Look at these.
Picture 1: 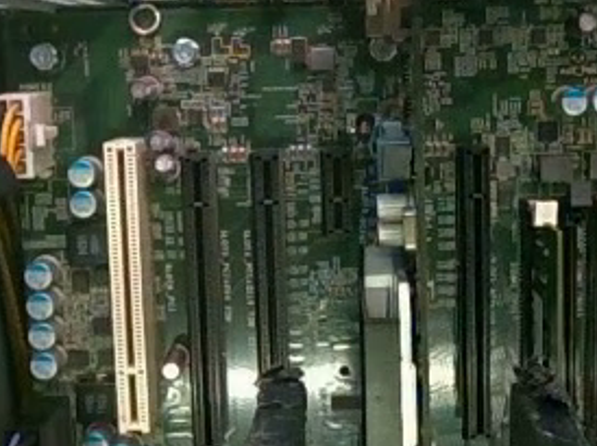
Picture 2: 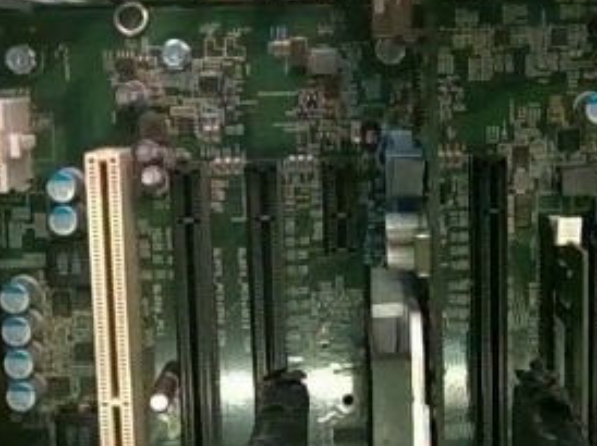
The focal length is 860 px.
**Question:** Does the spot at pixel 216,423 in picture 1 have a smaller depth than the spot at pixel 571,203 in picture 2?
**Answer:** no

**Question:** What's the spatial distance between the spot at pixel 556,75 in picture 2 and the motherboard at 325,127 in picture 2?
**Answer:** around 2.6 in

